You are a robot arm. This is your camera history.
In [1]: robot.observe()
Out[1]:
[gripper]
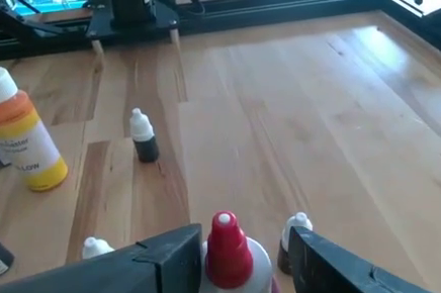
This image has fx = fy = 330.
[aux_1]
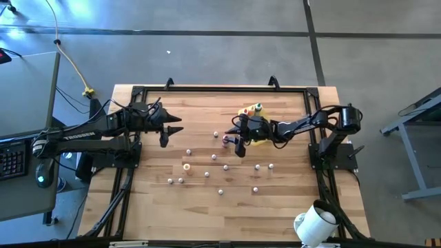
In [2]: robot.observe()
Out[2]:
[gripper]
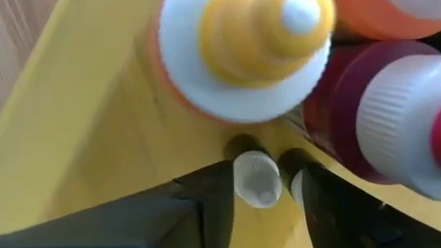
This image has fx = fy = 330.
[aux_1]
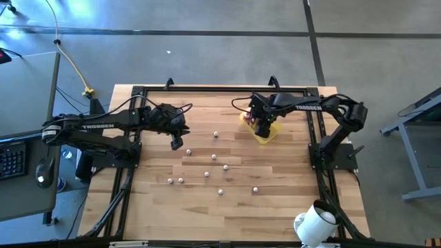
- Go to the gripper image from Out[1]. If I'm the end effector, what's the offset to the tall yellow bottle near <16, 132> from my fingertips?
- Along the gripper's own axes, the tall yellow bottle near <16, 132> is offset from the fingertips by 154 millimeters to the left, 9 millimeters up and 133 millimeters forward.
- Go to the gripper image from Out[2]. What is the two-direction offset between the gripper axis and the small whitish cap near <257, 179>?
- The alignment correction needed for the small whitish cap near <257, 179> in the gripper's frame is 4 millimeters to the left and 8 millimeters down.
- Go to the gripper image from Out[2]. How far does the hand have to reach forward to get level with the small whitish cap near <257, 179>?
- The remaining forward travel before the fingers are even with the small whitish cap near <257, 179> is 11 millimeters.
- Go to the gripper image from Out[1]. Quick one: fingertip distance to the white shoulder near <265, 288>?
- The Euclidean distance from the gripper fingertips to the white shoulder near <265, 288> is 17 millimeters.
